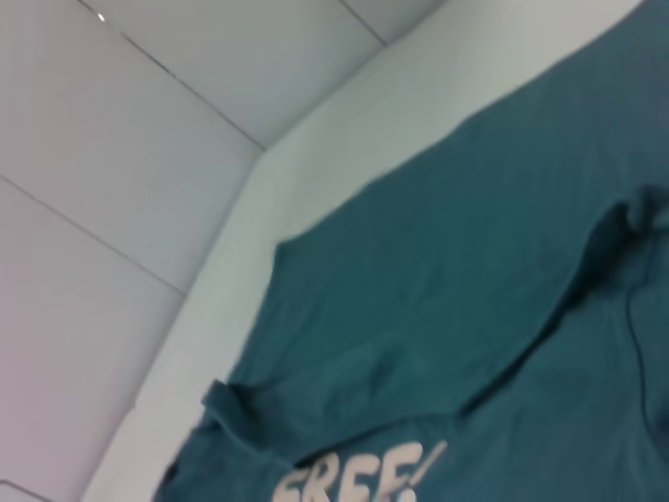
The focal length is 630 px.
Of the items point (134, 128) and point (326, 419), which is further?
point (134, 128)

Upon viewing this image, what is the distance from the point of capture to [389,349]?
19.48 inches

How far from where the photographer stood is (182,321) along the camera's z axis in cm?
103.5

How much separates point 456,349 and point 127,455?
58.1cm

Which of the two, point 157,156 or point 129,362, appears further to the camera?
point 157,156

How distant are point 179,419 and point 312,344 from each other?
26.2cm

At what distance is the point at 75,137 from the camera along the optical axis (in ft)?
3.704

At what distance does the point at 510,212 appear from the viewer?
0.485 metres

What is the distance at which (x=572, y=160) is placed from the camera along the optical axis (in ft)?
1.527

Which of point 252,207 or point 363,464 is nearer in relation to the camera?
point 363,464

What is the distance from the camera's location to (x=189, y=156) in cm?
127.7

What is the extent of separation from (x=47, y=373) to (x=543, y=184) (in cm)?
77.5

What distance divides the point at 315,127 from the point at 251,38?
0.209 meters

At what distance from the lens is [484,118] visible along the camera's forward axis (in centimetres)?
62.3

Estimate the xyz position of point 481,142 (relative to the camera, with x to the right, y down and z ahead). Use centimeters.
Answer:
(13.2, -10.3, 59.5)

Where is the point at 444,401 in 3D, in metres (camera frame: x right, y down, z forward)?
(0.067, 0.095, 0.407)

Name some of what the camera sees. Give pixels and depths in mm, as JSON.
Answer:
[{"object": "shirt", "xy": [450, 282], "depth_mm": 489}, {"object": "lettering", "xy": [362, 470], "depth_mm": 427}, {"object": "tiled wall", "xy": [127, 210], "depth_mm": 1139}]

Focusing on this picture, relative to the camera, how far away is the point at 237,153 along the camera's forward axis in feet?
4.455
